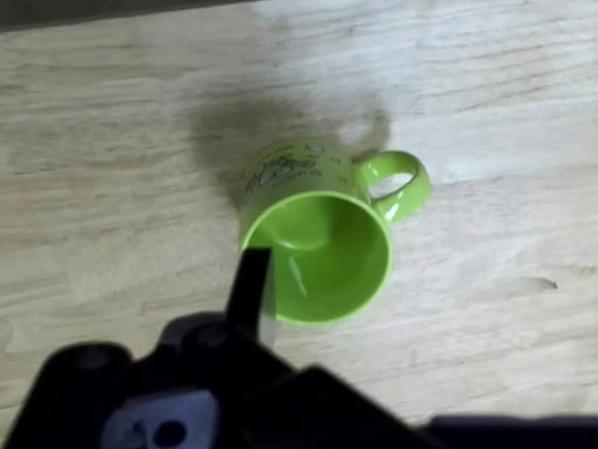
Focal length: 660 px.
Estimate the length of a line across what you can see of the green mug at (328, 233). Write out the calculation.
Actual span ≈ 8.5 cm
Edge pixels: (241, 219), (390, 244)
Apparent span = √((390 − 241)² + (244 − 219)²) = 151 px
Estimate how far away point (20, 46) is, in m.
0.392
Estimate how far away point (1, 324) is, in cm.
46.1
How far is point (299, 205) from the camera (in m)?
0.451
